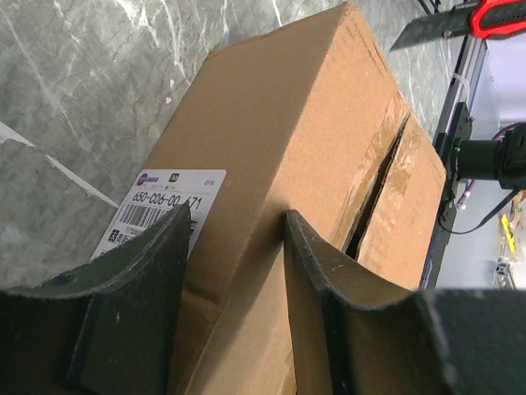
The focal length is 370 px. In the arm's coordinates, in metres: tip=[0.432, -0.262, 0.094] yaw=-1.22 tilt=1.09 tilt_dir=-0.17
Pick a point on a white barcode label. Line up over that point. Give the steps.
White barcode label: at (158, 189)
Where the gripper would land: (235, 216)
Error right in the image: about -0.003 m
Error up in the image: about 0.009 m
Image right, in the arm's axes = (cos(yaw), sin(yaw)) = (cos(-1.22), sin(-1.22)) = (0.344, -0.939)
Image up, in the arm's axes = (-sin(yaw), cos(yaw)) = (0.939, 0.344)
Move = error right * image right + error up * image up = -0.003 * (0.344, -0.939) + 0.009 * (0.939, 0.344) = (0.007, 0.006) m
Goal = tip + move = (0.432, -0.262) + (0.007, 0.006) = (0.439, -0.256) m
Length of the move = sqrt(0.007^2 + 0.006^2) = 0.009 m
Lined up to begin with (within 0.02 m)? 0.009 < 0.02, so yes
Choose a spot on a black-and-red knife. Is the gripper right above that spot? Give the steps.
Black-and-red knife: at (511, 7)
Where the gripper would land: (235, 216)
Error right in the image: about 0.143 m
Error up in the image: about 0.111 m
Image right, in the arm's axes = (cos(yaw), sin(yaw)) = (cos(-1.22), sin(-1.22)) = (0.344, -0.939)
Image up, in the arm's axes = (-sin(yaw), cos(yaw)) = (0.939, 0.344)
Move = error right * image right + error up * image up = 0.143 * (0.344, -0.939) + 0.111 * (0.939, 0.344) = (0.153, -0.096) m
Goal = tip + move = (0.432, -0.262) + (0.153, -0.096) = (0.585, -0.358) m
Length of the move = sqrt(0.153^2 + (-0.096)^2) = 0.181 m
Lined up (within 0.02 m)? 0.181 >= 0.02, so no
